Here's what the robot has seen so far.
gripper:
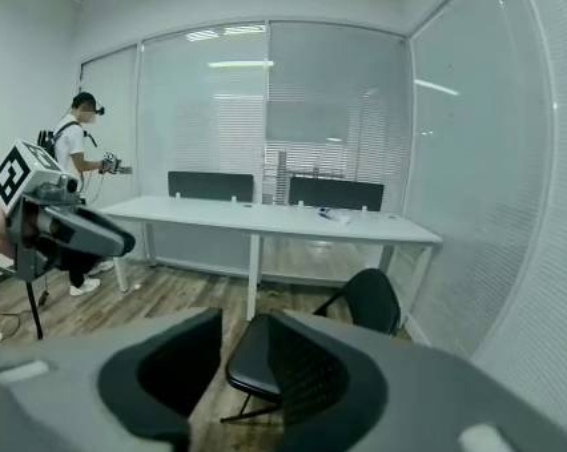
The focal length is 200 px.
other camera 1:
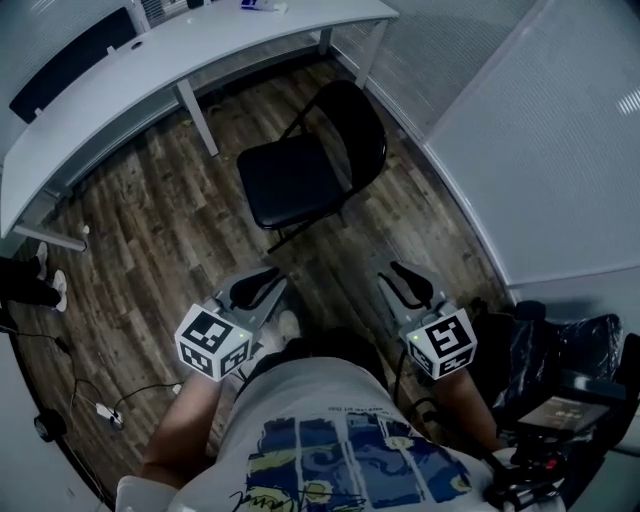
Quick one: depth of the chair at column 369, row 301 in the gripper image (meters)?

Roughly 0.63m.

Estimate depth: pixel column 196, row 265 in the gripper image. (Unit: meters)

Around 1.89m.

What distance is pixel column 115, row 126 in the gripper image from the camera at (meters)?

Pixel column 115, row 126 in the gripper image sits about 1.44m away.

